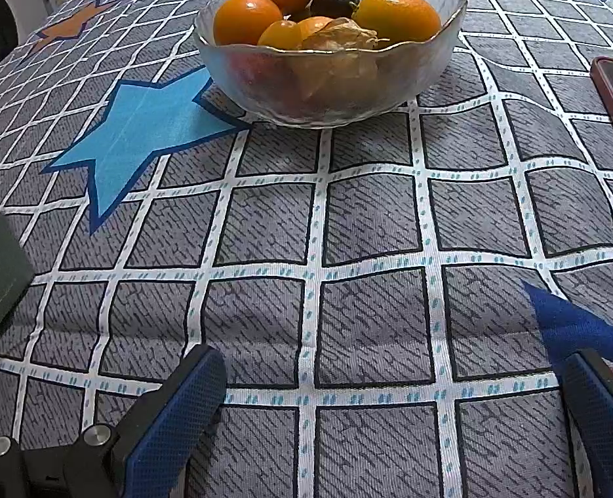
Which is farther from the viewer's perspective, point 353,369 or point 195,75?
point 195,75

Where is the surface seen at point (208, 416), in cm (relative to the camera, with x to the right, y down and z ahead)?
(-2.9, 4.6, 10.3)

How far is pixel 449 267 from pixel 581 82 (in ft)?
0.504

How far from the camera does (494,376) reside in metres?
0.102

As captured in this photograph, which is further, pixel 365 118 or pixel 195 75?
pixel 195 75

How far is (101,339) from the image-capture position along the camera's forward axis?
0.438 feet

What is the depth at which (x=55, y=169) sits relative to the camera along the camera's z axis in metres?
0.200

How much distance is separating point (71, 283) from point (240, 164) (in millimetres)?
90

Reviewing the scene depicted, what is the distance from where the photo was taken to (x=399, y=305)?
0.388 ft

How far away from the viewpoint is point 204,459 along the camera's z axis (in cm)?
10.5

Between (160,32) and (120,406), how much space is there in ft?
0.935

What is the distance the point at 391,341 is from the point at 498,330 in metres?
0.032

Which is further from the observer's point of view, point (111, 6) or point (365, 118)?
point (111, 6)

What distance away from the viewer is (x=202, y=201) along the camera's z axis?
6.37 inches

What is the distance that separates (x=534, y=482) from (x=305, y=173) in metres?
0.136

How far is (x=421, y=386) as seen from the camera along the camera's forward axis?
10.5cm

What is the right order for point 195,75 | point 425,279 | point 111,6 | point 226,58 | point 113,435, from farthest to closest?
point 111,6 → point 195,75 → point 226,58 → point 425,279 → point 113,435

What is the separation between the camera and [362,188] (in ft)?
0.489

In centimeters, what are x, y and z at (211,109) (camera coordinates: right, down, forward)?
(-5.2, -7.1, 19.8)

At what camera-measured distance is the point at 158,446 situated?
3.03 inches

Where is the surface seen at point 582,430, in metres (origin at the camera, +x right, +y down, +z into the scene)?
(0.069, 0.049, 0.079)

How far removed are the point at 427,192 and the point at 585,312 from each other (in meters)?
0.071

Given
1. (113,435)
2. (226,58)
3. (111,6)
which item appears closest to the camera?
(113,435)
